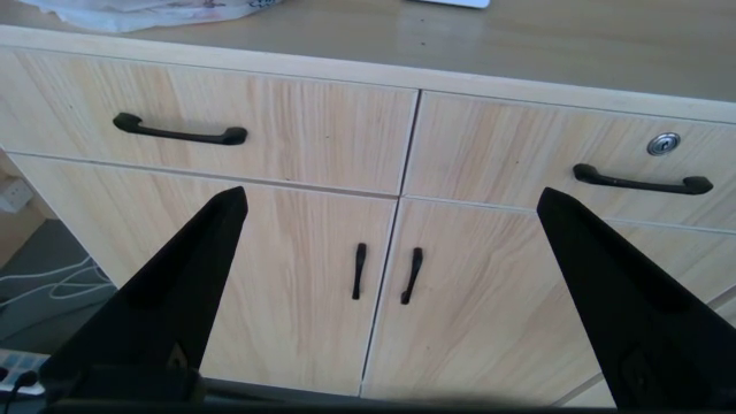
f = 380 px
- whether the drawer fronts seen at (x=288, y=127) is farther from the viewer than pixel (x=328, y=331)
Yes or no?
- No
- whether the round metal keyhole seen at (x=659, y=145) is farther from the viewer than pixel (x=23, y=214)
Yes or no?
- No
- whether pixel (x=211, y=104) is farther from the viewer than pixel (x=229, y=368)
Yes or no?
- No
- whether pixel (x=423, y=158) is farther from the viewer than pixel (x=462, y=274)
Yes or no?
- No
